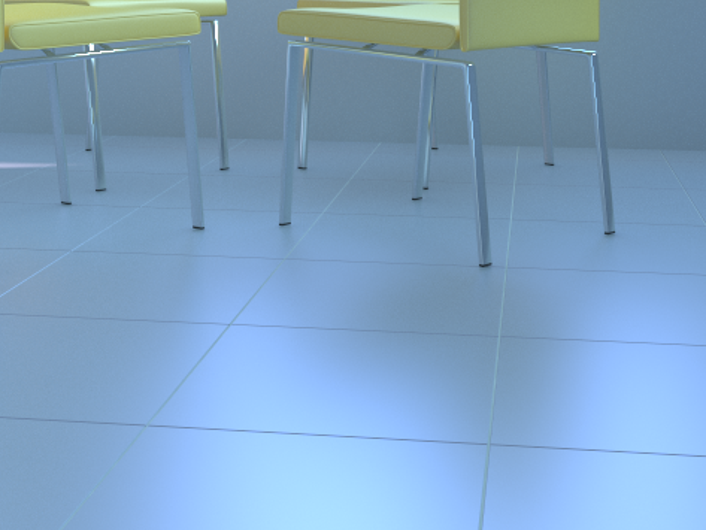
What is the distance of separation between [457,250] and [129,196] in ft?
2.55

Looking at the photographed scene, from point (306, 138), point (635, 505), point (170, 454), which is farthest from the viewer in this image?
point (306, 138)

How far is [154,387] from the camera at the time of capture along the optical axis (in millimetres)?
1488

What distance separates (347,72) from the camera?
11.1ft

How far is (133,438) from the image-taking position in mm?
1331

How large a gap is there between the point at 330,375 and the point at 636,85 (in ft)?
6.56

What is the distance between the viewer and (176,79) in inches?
136

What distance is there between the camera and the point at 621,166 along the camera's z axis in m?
3.07

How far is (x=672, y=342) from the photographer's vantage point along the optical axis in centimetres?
168

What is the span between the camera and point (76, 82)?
349 centimetres

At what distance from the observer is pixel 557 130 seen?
336 centimetres

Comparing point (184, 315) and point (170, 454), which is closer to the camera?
point (170, 454)

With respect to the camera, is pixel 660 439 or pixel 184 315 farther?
pixel 184 315

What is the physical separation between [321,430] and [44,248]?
0.97 m

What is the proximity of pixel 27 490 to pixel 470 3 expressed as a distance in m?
1.12

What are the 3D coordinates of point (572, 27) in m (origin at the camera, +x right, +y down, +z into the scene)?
(0.36, -0.39, 2.18)

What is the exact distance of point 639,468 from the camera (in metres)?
1.27

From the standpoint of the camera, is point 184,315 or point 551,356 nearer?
point 551,356

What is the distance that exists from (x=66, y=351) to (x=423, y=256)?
2.34 ft

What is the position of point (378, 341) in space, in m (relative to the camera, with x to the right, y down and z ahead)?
(0.03, 0.10, 1.67)

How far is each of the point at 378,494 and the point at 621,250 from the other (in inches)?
43.8

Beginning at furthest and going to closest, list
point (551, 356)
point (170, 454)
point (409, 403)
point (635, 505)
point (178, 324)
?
1. point (178, 324)
2. point (551, 356)
3. point (409, 403)
4. point (170, 454)
5. point (635, 505)

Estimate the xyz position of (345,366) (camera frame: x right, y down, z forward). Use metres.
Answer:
(-0.01, 0.12, 1.57)
